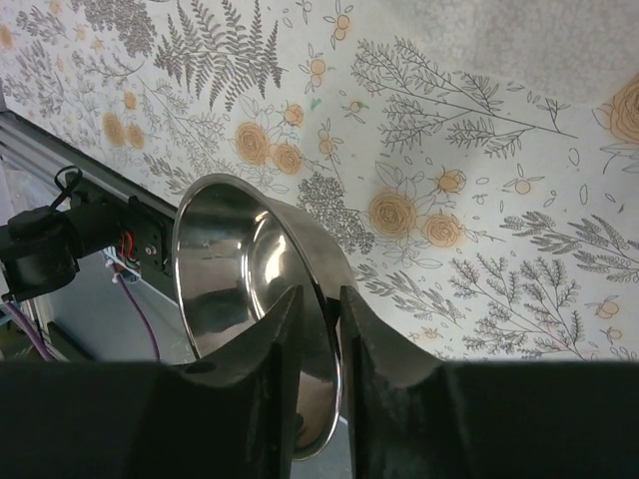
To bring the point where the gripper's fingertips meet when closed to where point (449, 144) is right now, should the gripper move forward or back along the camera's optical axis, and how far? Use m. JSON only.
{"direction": "forward", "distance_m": 0.120}

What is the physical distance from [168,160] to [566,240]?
1.269 ft

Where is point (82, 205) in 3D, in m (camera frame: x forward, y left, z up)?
(0.496, 0.309, 0.050)

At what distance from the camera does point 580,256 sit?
254mm

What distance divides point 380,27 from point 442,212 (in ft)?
0.45

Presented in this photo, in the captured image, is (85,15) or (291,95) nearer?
(291,95)

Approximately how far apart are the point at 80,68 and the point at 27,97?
0.505ft

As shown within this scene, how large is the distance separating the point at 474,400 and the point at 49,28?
0.60m

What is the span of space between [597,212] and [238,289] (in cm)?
22.4

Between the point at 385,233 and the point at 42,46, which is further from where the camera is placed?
the point at 42,46

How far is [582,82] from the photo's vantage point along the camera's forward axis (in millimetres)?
218

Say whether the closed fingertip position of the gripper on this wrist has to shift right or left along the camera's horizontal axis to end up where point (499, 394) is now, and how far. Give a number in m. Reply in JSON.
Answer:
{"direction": "right", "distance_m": 0.016}

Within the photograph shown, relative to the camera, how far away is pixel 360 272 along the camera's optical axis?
0.35 m

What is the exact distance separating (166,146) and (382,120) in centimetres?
25.5

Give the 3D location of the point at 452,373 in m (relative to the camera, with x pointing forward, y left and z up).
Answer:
(0.033, -0.011, -0.011)

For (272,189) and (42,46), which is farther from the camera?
(42,46)

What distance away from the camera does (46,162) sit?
1.882 feet

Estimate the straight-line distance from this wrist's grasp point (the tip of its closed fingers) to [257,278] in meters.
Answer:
0.08

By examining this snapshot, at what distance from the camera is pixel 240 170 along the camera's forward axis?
381mm

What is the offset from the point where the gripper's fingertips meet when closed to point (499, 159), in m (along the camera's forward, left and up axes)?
(0.108, -0.118, 0.075)

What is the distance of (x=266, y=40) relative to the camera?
12.29 inches

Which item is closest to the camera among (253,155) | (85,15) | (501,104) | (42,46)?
(501,104)

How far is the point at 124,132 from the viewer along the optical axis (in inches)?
17.81

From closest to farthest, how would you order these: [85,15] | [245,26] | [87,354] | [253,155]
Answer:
[245,26] < [253,155] < [85,15] < [87,354]

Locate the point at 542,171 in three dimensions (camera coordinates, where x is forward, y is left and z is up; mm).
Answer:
(246, -139, 46)

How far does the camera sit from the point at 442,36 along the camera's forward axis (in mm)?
246

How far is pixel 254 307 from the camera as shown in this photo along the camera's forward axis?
0.23 meters
